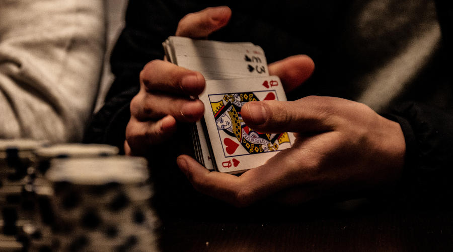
Along its longest axis, the poker chip seen at (71,153) measures 3.5 cm.
Measured in 3D, the distance from the white poker chip seen at (98,170) to the poker chip seen at (71,153) is 1.6 cm.
The longest measurement of the white poker chip seen at (98,170) is around 4.2 cm.
